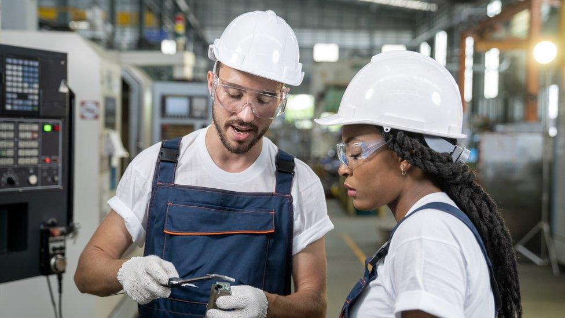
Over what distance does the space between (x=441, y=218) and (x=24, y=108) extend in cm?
177

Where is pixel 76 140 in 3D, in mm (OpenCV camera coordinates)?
(-1284, -115, 3330)

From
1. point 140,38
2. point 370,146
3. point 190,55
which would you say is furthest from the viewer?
point 140,38

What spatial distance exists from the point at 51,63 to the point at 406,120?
5.36 ft

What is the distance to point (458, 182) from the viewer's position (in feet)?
4.15

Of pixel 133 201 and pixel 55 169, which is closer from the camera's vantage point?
pixel 133 201

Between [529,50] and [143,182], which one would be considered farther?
[529,50]

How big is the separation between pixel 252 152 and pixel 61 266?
43.4 inches

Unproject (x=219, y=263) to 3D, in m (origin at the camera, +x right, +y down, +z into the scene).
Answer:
(-0.19, 0.32, 1.65)

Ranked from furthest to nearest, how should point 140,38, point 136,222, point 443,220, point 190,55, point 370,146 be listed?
point 140,38
point 190,55
point 136,222
point 370,146
point 443,220

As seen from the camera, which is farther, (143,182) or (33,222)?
(33,222)

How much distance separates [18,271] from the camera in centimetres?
221

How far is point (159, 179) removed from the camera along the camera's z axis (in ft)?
5.65

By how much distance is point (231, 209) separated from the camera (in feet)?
5.61

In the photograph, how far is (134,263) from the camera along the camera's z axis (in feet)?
4.93

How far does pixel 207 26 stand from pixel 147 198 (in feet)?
70.7

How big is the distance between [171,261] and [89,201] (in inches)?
76.3

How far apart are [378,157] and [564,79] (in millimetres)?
5521

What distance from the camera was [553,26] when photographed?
462 inches

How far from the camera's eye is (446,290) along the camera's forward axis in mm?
1017

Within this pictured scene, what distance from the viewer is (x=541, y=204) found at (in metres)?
6.59

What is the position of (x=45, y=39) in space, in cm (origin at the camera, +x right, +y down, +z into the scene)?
(-140, -71, 317)

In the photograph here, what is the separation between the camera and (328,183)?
44.2 ft
